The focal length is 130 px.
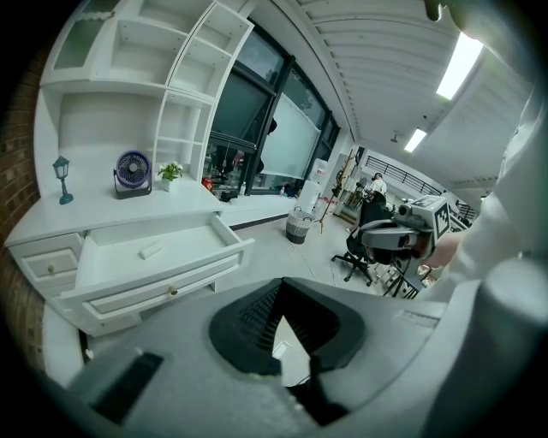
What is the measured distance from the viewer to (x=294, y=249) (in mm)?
1765

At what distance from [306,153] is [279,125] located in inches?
44.35

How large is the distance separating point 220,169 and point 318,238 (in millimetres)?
1954

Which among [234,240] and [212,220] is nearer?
[234,240]

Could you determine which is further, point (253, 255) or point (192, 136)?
point (253, 255)

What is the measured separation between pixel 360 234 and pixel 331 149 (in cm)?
394.6

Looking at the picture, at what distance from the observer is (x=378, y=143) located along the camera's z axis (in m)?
3.149

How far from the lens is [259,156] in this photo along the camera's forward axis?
169.8 centimetres

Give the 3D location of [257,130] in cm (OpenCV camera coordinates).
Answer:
(-27.4, -114.4, 152.5)

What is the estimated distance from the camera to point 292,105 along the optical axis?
66.57 inches

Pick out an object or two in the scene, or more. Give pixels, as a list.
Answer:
- drawer (163, 287)

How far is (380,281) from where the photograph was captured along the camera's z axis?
5.400 feet

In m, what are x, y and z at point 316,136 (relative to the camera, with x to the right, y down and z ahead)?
(0.872, -1.818, 2.602)

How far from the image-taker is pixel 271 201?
2.161 meters

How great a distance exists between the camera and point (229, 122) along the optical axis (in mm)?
1250

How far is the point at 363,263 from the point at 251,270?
5.207 ft

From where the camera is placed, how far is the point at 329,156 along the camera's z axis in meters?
3.424

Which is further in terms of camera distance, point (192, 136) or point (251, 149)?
point (251, 149)
